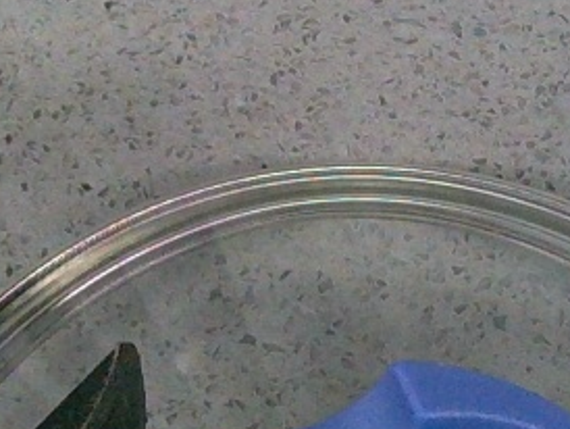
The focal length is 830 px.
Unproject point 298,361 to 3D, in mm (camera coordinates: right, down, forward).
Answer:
(2, 26, 148)

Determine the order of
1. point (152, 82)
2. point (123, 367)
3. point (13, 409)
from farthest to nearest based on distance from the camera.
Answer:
point (152, 82) → point (13, 409) → point (123, 367)

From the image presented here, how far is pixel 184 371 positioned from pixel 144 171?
0.047 meters

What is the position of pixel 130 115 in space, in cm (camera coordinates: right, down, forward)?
(-3.4, -2.2, 18.5)

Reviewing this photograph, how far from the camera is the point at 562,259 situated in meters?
0.142

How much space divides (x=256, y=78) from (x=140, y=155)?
0.106ft

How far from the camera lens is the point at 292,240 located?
0.159 meters

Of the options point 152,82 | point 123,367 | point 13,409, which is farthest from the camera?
point 152,82

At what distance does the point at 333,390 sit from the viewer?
0.145 meters

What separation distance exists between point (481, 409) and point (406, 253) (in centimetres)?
8.4

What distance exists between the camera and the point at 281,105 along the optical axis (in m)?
0.184

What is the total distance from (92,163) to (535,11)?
10.9cm

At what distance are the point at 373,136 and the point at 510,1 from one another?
0.054m

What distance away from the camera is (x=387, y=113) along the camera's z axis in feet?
0.592

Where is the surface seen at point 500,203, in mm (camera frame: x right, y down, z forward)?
(38, -2, 145)

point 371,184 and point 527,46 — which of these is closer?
point 371,184

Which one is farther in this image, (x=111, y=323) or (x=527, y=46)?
(x=527, y=46)

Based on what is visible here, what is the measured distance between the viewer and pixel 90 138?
18.1 centimetres

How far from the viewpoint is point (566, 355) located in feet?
0.480

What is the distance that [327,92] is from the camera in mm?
185

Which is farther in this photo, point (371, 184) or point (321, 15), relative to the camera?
point (321, 15)

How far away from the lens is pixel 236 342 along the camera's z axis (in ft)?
0.496
